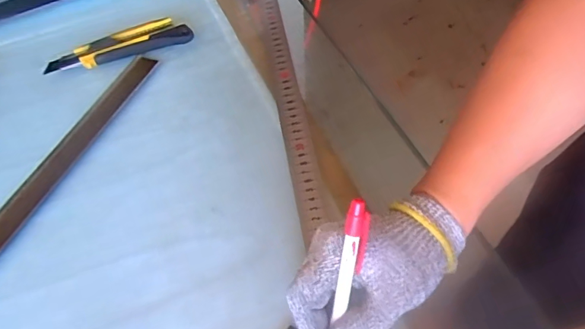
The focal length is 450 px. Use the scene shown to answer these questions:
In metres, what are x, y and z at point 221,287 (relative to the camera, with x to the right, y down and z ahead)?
(-0.060, 0.103, 0.380)

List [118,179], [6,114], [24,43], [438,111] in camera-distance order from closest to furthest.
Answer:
[118,179]
[6,114]
[24,43]
[438,111]

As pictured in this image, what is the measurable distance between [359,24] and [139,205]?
5.017 feet

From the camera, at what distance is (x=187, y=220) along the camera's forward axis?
16.29 inches

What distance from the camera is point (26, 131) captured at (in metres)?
0.49

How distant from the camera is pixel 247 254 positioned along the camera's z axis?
39.2cm

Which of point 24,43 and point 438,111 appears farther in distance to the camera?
point 438,111

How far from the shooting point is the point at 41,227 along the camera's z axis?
1.361ft

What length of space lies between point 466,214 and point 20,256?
372 mm

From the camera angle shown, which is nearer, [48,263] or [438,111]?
[48,263]

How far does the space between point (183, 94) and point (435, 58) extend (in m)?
1.36

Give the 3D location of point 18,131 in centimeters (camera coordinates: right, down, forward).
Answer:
(-29.6, -3.6, 48.9)

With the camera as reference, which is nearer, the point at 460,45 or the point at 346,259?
the point at 346,259

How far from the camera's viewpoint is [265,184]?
421 mm

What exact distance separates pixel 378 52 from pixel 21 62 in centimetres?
135.7

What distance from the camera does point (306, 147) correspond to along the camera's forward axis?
44.1cm

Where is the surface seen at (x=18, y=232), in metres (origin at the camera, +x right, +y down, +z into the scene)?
(-0.249, 0.062, 0.412)

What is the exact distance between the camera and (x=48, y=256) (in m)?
0.40

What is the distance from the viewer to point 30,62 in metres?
0.55

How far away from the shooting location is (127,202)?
16.84 inches

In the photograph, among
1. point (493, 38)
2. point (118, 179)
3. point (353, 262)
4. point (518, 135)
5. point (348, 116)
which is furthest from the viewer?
point (493, 38)

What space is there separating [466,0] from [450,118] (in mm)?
671

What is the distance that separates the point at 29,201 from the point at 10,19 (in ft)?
0.97
